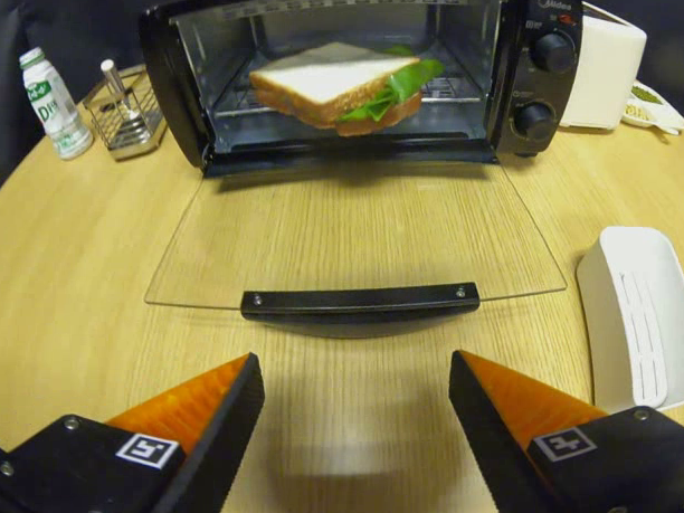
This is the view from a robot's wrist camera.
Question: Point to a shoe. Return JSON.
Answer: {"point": null}

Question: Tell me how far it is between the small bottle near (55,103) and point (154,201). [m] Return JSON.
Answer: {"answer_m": 0.236}

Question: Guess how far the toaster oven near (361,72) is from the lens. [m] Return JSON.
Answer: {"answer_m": 0.242}

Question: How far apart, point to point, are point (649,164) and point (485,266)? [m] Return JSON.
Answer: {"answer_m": 0.296}

